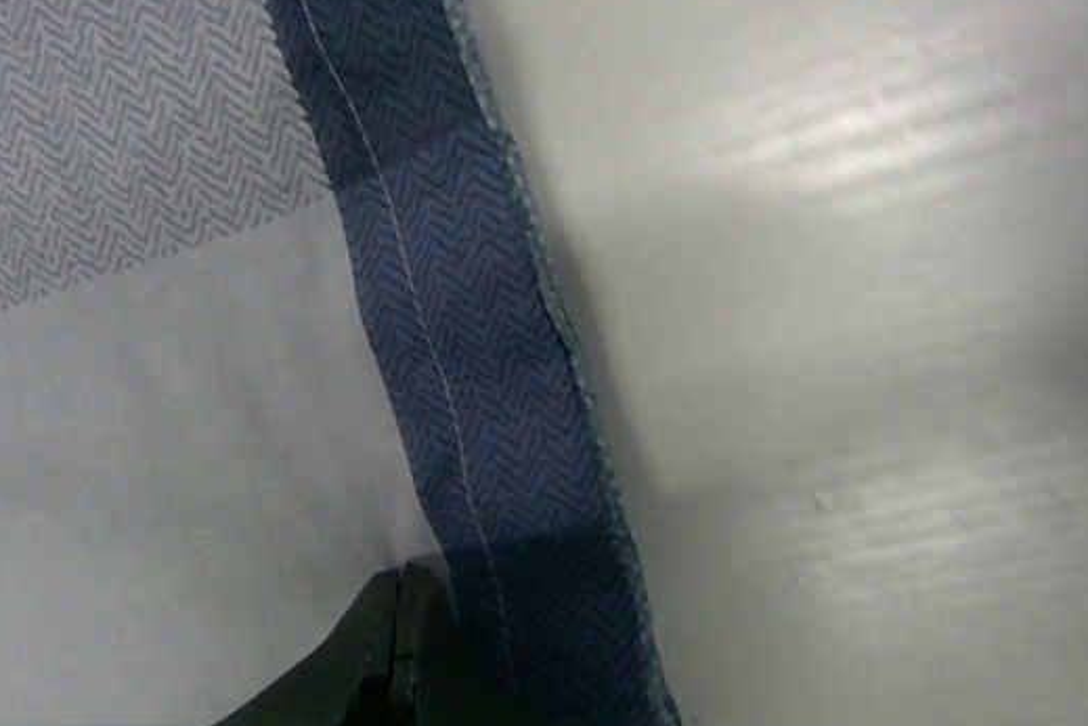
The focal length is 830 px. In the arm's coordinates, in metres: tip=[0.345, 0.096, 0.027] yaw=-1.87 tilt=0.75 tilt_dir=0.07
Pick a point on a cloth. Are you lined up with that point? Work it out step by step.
Cloth: pixel (162, 319)
Where the gripper would land if lowered vertically: (404, 589)
Error right in the image ≈ -0.042 m
Error up in the image ≈ 0.048 m
Image right, in the arm's axes = (cos(yaw), sin(yaw)) = (cos(-1.87), sin(-1.87)) = (-0.295, -0.956)
Image up, in the arm's axes = (-sin(yaw), cos(yaw)) = (0.956, -0.295)
Move = error right * image right + error up * image up = -0.042 * (-0.295, -0.956) + 0.048 * (0.956, -0.295) = (0.058, 0.026) m
Target = tip + move = (0.345, 0.096) + (0.058, 0.026) = (0.403, 0.122) m
Length of the move = sqrt(0.058^2 + 0.026^2) = 0.064 m
Lined up (within 0.02 m)? 0.064 >= 0.02, so no
